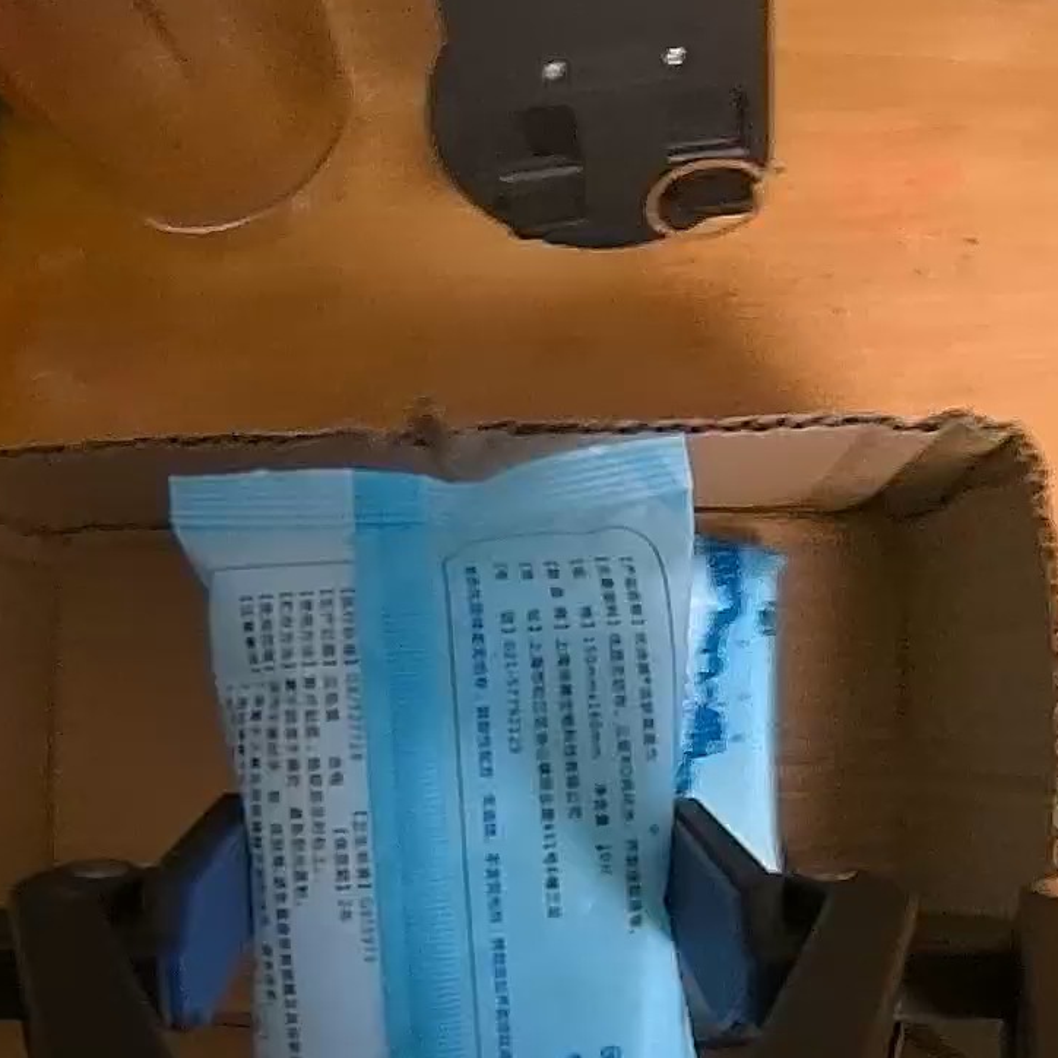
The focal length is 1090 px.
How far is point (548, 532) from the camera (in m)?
0.135
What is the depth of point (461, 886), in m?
0.124
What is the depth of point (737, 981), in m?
0.096
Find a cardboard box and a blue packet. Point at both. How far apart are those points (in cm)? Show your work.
Cardboard box: at (25, 605), depth ≈ 25.7 cm
Blue packet: at (447, 671), depth ≈ 12.9 cm
Difference in the image plane ≈ 10.7 cm
Depth difference = 25.7 − 12.9 = 12.8 cm
Distance = √(difference in the image plane² + depth difference²) = √(10.7² + 12.8²) = 16.7 cm
